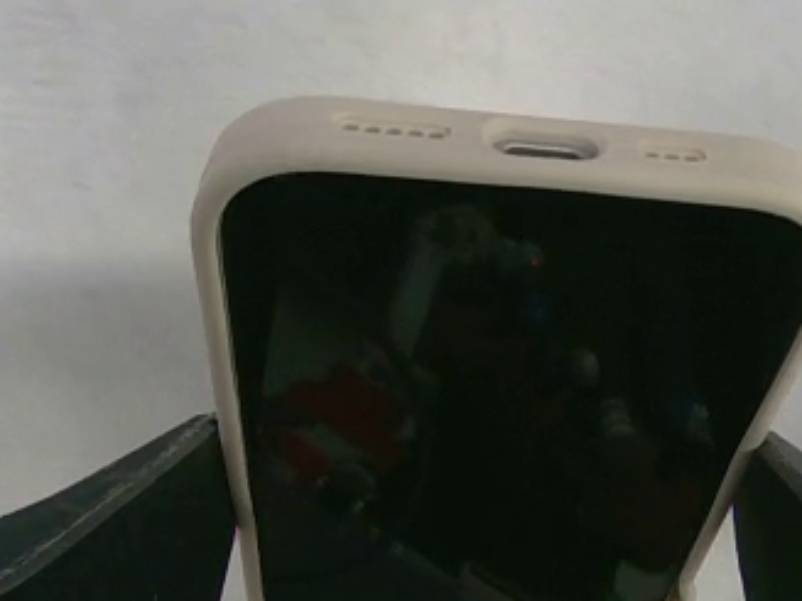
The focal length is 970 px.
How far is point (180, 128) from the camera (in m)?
0.27
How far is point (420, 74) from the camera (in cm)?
31.1
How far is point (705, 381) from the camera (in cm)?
13.0
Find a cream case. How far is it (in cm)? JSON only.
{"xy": [523, 141], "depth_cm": 11.2}
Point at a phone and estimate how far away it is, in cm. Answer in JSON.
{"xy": [511, 425], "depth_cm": 13.7}
